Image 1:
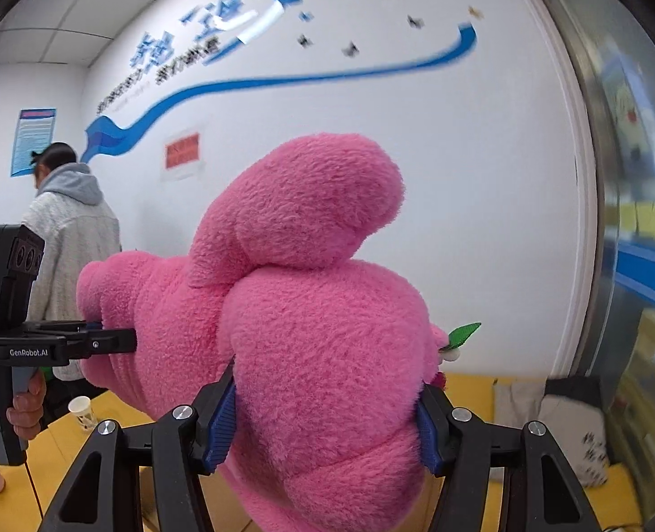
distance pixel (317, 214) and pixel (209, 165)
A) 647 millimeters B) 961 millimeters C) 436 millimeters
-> B
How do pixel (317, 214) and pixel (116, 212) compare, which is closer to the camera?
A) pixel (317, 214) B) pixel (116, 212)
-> A
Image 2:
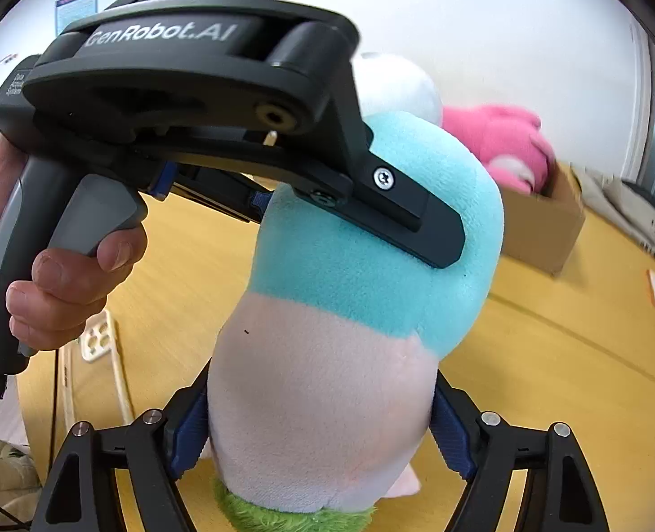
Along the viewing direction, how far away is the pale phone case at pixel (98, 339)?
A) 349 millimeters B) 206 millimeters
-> B
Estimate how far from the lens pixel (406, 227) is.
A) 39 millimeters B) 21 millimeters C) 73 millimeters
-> C
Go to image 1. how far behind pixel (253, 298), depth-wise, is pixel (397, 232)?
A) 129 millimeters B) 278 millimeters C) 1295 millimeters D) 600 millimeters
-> D
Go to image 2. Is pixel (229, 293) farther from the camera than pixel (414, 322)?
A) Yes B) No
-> A
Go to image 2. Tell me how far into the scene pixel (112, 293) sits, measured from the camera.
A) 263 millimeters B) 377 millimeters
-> A
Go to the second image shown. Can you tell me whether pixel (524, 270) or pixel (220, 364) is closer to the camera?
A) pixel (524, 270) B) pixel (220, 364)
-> B
